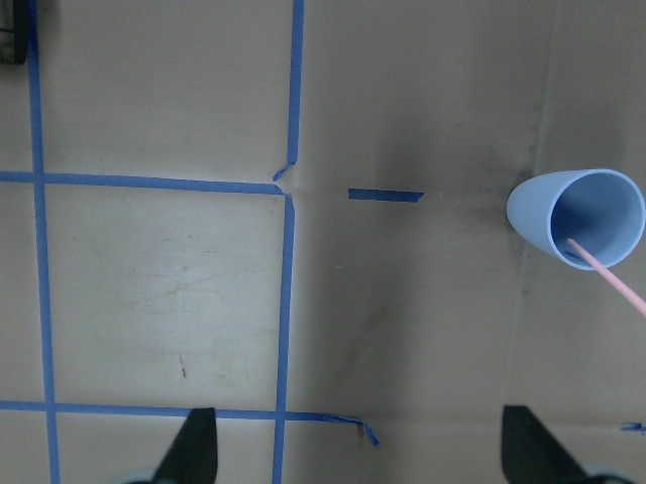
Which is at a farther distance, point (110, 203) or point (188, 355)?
point (188, 355)

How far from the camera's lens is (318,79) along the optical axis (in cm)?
43.5

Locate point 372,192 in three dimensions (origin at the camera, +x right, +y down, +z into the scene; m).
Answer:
(0.044, -0.048, 0.455)

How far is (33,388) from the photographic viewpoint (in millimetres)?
482

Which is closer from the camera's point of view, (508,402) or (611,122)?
(611,122)

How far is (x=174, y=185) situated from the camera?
1.470 feet

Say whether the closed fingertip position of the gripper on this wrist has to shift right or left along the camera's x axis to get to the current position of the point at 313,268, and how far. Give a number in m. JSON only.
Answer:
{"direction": "left", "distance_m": 0.026}

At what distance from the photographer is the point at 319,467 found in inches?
19.97

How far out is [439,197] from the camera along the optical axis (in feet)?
1.50

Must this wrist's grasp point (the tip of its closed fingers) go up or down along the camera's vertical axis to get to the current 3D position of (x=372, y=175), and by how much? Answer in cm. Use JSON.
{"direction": "up", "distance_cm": 12.2}

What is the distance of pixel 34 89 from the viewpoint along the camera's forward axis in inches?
16.90

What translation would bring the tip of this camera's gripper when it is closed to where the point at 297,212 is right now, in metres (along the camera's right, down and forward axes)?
(-0.041, -0.087, 0.297)

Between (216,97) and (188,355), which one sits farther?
(188,355)

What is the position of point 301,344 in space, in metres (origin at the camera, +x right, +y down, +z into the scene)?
(-0.027, 0.106, 0.481)

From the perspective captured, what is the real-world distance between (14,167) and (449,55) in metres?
0.42

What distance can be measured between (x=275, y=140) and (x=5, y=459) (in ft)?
1.46

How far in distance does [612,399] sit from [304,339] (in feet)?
1.11

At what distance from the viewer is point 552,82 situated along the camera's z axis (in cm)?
44.1

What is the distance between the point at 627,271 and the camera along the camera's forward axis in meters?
0.48

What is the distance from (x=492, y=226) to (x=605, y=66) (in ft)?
0.60

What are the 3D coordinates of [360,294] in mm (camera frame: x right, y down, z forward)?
(34, 54, 474)

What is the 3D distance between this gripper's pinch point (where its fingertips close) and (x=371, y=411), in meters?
0.36

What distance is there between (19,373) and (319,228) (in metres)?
0.34

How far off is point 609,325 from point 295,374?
1.089 ft

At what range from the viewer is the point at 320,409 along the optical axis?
19.49 inches
